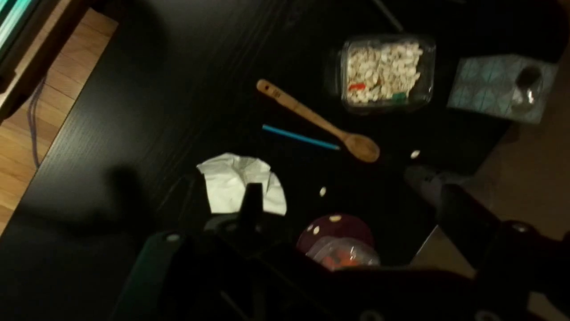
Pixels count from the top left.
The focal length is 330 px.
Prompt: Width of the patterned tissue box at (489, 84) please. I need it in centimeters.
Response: 11.0 cm

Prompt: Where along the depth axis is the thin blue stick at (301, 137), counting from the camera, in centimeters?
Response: 67.1 cm.

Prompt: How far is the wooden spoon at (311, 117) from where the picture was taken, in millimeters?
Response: 663 mm from the camera.

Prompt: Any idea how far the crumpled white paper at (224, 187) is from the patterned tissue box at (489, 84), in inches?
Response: Looks like 21.4 in.

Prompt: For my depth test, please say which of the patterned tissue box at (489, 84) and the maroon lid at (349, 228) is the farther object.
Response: That would be the maroon lid.

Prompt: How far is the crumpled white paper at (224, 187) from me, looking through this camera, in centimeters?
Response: Maybe 66.1 cm.

